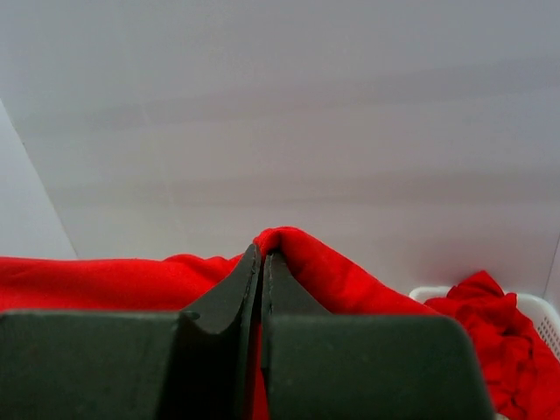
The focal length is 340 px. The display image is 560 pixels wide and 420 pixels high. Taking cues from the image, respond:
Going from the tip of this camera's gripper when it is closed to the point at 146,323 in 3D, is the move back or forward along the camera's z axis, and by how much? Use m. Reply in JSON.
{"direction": "back", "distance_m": 0.116}

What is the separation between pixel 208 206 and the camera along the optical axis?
0.815 meters

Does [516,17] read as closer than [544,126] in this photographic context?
Yes

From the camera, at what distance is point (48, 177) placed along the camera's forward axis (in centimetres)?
90.4

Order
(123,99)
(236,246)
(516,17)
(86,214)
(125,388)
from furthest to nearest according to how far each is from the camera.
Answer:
(86,214) > (236,246) > (123,99) > (516,17) > (125,388)

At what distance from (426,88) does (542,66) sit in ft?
0.548

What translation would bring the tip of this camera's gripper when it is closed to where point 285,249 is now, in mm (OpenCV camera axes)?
(9, -2, -8)

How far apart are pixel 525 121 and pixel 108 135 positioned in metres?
0.841

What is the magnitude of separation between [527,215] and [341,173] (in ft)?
1.162

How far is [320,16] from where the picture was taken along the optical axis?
56.9cm

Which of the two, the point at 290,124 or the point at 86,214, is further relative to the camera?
the point at 86,214

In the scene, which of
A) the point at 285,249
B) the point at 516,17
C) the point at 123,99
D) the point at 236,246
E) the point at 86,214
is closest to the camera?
the point at 285,249

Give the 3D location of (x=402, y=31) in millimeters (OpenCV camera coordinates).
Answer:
(197, -299, 550)

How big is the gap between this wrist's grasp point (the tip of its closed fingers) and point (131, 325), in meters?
0.117

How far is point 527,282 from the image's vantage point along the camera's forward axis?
69.6 centimetres

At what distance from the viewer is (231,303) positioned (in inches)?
3.30

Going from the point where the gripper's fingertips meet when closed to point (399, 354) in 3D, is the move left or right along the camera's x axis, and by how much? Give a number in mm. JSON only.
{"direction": "right", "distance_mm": 17}

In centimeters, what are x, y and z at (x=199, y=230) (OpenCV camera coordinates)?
(-20.3, 3.8, 85.8)

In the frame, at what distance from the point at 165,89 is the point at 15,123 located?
1.484ft

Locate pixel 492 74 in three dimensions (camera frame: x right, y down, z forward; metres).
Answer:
(0.342, -0.226, 0.546)

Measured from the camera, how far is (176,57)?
2.186 ft

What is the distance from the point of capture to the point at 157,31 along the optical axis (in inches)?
25.67

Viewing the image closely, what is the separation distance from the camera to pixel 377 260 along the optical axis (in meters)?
0.763

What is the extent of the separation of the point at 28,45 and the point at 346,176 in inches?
29.20

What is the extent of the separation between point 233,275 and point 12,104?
1001mm

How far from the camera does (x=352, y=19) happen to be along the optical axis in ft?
1.836

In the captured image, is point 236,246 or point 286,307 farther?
point 236,246
